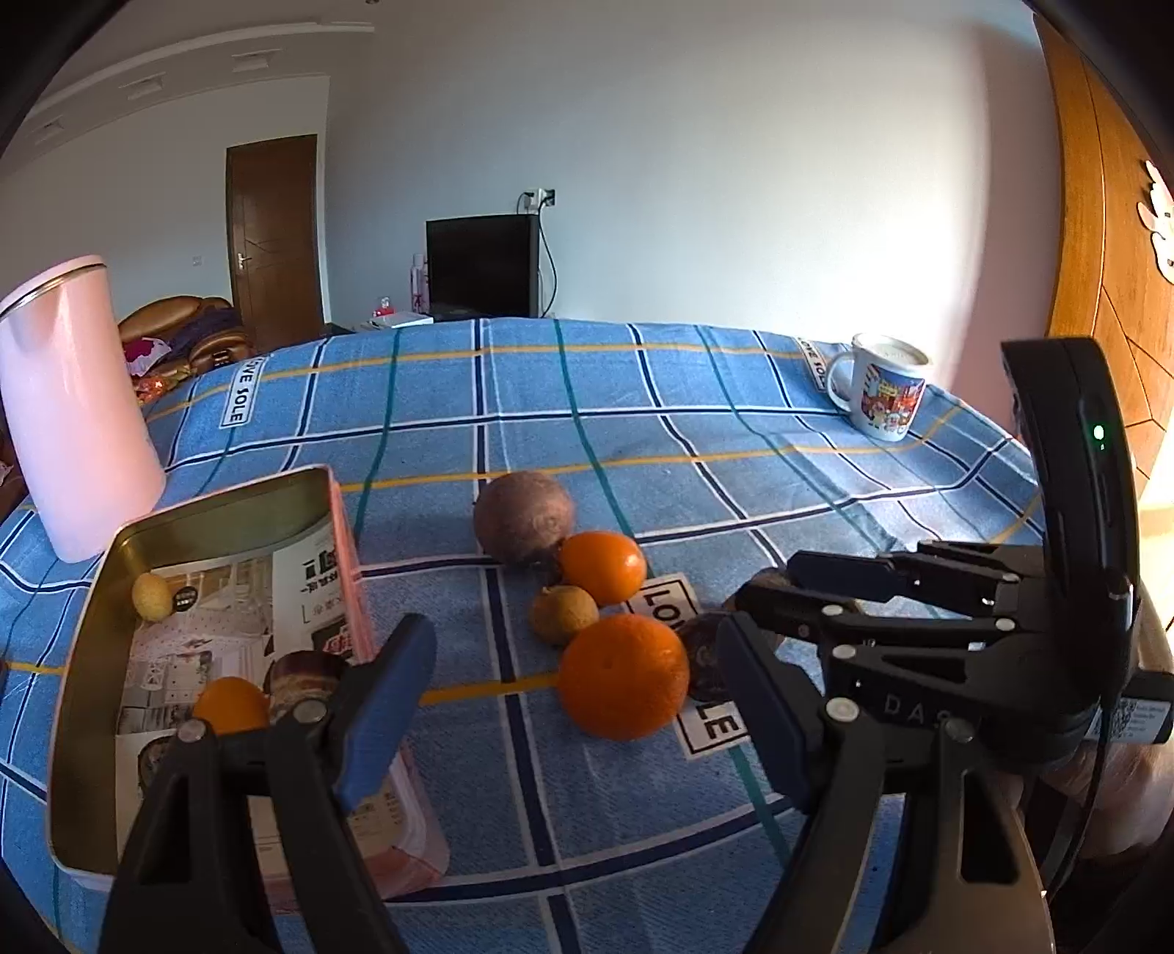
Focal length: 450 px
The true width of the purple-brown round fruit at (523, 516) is 4.8 centimetres.
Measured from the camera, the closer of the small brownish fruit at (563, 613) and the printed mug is the small brownish fruit.
